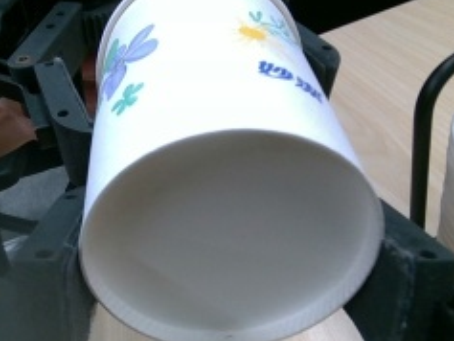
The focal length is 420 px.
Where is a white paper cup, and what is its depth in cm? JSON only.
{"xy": [232, 232], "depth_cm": 6.7}
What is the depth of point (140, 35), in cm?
8.2
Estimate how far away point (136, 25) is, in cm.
8.6
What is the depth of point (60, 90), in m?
0.12
